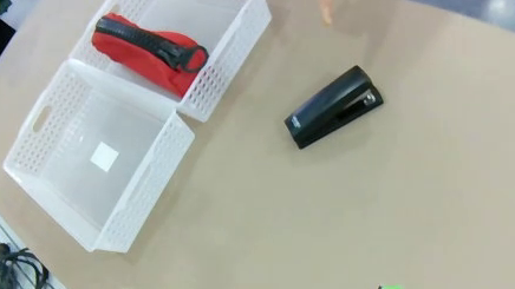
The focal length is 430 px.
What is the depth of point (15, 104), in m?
0.82
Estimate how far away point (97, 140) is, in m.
0.67
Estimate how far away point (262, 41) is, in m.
0.61
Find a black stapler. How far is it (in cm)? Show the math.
Position in the image: (352, 96)
Edge pixels: (288, 129), (372, 83)
Size in the image = √((372 - 288)² + (129 - 83)²) = 96 px
Actual size ≈ 11.2 cm
Distance from the camera = focal length · actual size / size in the image = 430 · 11.2 / 96 = 50.2 cm
